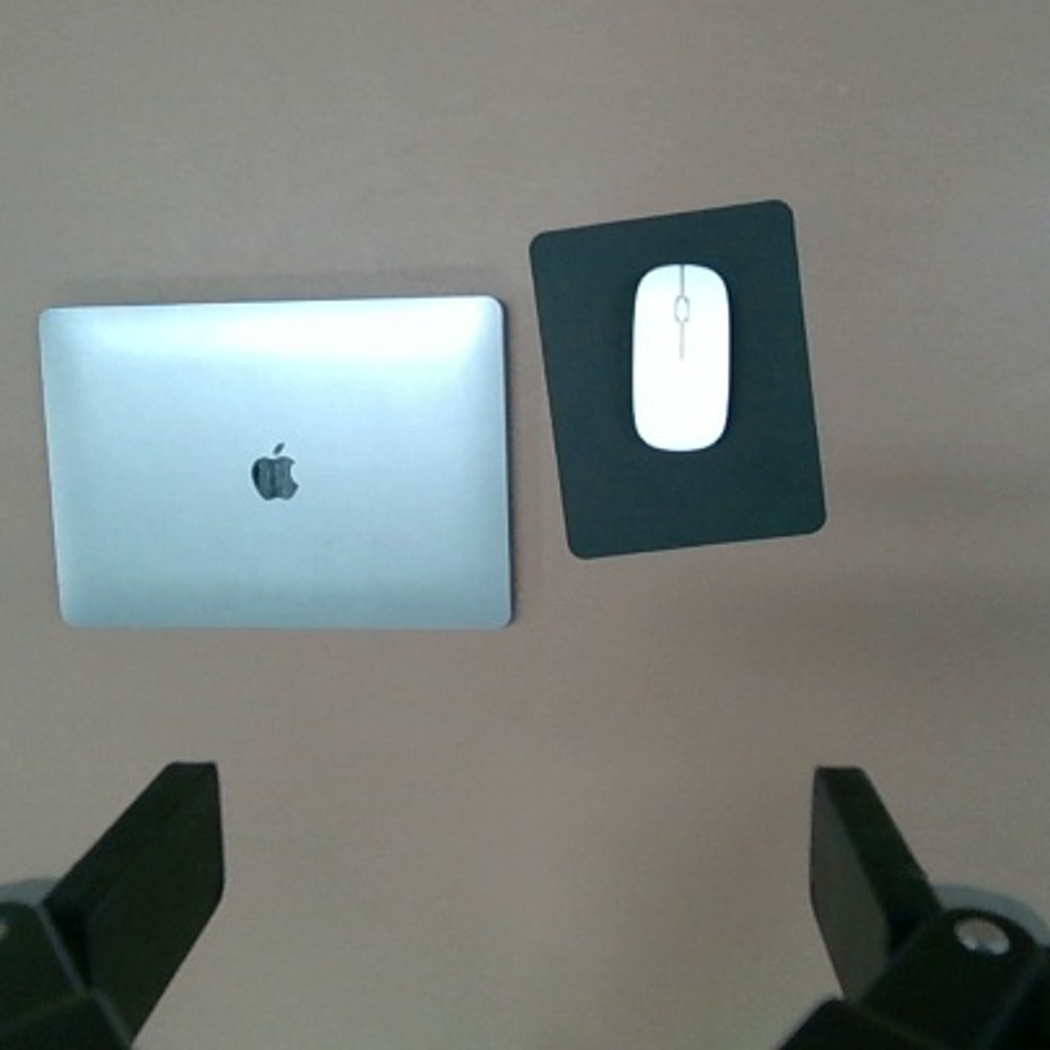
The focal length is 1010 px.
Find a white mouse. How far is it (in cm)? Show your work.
Pixel: (683, 312)
Edge pixels: (681, 265), (681, 449)
Span in pixels = 449 − 265 = 184 px
Real span ≈ 11.2 cm
Distance from the camera = focal length × real span / span in pixels = 1010 × 11.2 / 184 = 61.5 cm
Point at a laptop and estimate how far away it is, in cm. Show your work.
Pixel: (268, 465)
Edge pixels: (51, 472), (507, 460)
Span in pixels = √((507 − 51)² + (472 − 460)²) = 456 px
Real span ≈ 30.4 cm
Distance from the camera = focal length × real span / span in pixels = 1010 × 30.4 / 456 = 67.3 cm
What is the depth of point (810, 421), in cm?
62.8
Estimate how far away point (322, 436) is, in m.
0.641
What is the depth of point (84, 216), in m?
0.646
